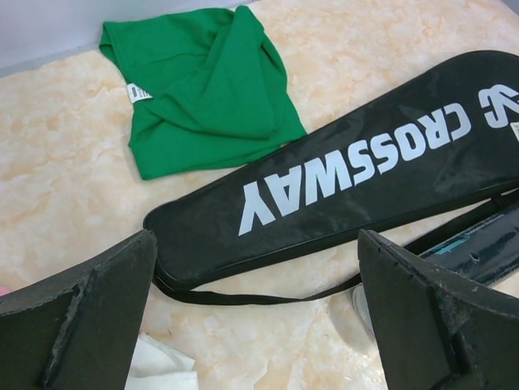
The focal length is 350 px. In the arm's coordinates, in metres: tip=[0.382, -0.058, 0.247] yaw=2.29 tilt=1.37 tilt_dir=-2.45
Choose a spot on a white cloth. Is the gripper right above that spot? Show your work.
White cloth: pixel (160, 366)
Going straight down, the gripper lands at: (224, 324)
Offset right in the image: about -0.056 m
Offset up in the image: about -0.039 m
Image right, in the arm's axes = (cos(yaw), sin(yaw)) = (cos(2.29), sin(2.29)) = (-0.659, 0.752)
Image up, in the arm's axes = (-sin(yaw), cos(yaw)) = (-0.752, -0.659)
Move = offset right * image right + offset up * image up = -0.056 * (-0.659, 0.752) + (-0.039) * (-0.752, -0.659) = (0.066, -0.016) m
New position = tip + move = (0.382, -0.058) + (0.066, -0.016) = (0.448, -0.074) m
Distance to move = sqrt(0.066^2 + (-0.016)^2) = 0.068 m
Lined up (within 0.02 m)? 0.068 >= 0.02, so no
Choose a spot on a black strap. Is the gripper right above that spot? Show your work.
Black strap: pixel (193, 296)
Going straight down, the gripper lands at: (224, 324)
Offset right in the image: about -0.033 m
Offset up in the image: about 0.025 m
Image right, in the arm's axes = (cos(yaw), sin(yaw)) = (cos(2.29), sin(2.29)) = (-0.659, 0.752)
Image up, in the arm's axes = (-sin(yaw), cos(yaw)) = (-0.752, -0.659)
Move = offset right * image right + offset up * image up = -0.033 * (-0.659, 0.752) + 0.025 * (-0.752, -0.659) = (0.003, -0.041) m
New position = tip + move = (0.382, -0.058) + (0.003, -0.041) = (0.385, -0.099) m
Distance to move = sqrt(0.003^2 + (-0.041)^2) = 0.041 m
Lined up (within 0.02 m)? 0.041 >= 0.02, so no
